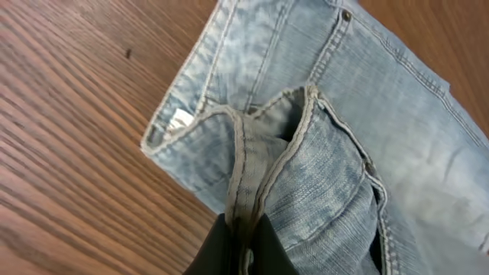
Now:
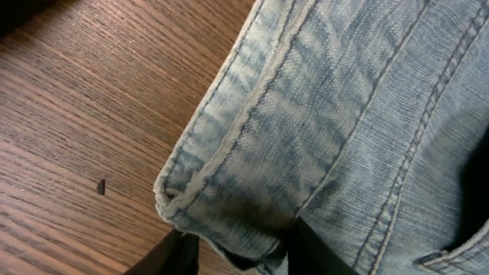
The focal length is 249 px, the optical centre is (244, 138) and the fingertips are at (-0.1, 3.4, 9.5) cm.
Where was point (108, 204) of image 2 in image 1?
[131, 65]
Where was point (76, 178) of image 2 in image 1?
[113, 44]
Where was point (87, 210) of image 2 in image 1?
[117, 67]
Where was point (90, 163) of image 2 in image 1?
[123, 37]
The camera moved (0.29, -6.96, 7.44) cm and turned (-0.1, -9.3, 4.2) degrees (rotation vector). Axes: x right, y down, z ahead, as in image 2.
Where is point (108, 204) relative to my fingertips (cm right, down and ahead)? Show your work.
Match in image 1: (131, 65)
Lens distortion: small
Corrected for the turn = (131, 65) rotated by (0.1, 9.3, -4.2) degrees = (172, 75)
Parallax in y = 75 - 204 = -129 px
Pixels from centre = 75 - 138 = -63 px
Depth = (focal length * move down - pixels from centre * move ahead) / parallax = (249 * (-6.96) - (-63) * 7.44) / (-129) = (-1733.04 - (-468.72)) / (-129) = -1264.32 / (-129) = 9.8 cm
Right of the camera = (x - centre x) * depth / focal length = (108 - 244) * 9.8 / 249 = -5.4 cm
Down from the camera = (y - centre y) * depth / focal length = (204 - 138) * 9.8 / 249 = 2.6 cm
Offset = (right, down, depth) - fingertips = (-5.4, 2.6, 9.8) - (-0.1, 3.4, 9.5) = (-5.3, -0.8, 0.3) cm
Would the fingertips close on that exact spot? no
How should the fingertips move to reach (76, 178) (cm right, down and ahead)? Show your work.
Match in image 1: (113, 44)
Lens distortion: small
Corrected for the turn = (113, 44) rotated by (0.1, 9.3, -4.2) degrees = (155, 58)
Parallax in y = 58 - 178 = -120 px
Pixels from centre = 58 - 138 = -80 px
Depth = (focal length * move down - pixels from centre * move ahead) / parallax = (249 * (-6.96) - (-80) * 7.44) / (-120) = (-1733.04 - (-595.2)) / (-120) = -1137.84 / (-120) = 9.5 cm
Right of the camera = (x - centre x) * depth / focal length = (76 - 244) * 9.5 / 249 = -6.4 cm
Down from the camera = (y - centre y) * depth / focal length = (178 - 138) * 9.5 / 249 = 1.5 cm
Offset = (right, down, depth) - fingertips = (-6.4, 1.5, 9.5) - (-0.1, 3.4, 9.5) = (-6.3, -1.9, 0.0) cm
Would the fingertips close on that exact spot? no
